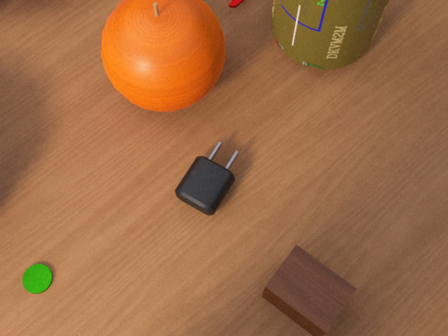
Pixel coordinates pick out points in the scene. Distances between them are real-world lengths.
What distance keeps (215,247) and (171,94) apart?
0.323 feet

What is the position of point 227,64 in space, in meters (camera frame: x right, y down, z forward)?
(0.003, -0.074, 0.403)

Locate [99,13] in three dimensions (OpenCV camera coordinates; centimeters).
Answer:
(-9.2, -11.4, 42.0)

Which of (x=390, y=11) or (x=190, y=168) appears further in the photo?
(x=390, y=11)

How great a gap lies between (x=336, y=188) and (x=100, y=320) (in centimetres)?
16.9

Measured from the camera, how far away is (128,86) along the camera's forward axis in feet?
1.127

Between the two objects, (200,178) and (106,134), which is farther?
(106,134)

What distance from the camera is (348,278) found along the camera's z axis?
0.347 meters

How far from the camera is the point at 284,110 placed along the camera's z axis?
0.390 meters

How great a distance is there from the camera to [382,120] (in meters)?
0.386

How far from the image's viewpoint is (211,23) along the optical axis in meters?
0.344

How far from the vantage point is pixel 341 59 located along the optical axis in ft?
1.262

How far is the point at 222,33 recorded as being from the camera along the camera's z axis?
35.7 cm

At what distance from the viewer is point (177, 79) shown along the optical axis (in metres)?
0.336

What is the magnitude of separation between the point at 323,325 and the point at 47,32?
28.2 cm

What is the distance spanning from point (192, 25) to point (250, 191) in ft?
0.364

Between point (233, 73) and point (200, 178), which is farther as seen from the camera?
point (233, 73)

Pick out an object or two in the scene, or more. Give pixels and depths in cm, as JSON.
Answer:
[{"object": "block", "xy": [308, 292], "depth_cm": 30.9}, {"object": "coin", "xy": [37, 278], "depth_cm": 34.7}]
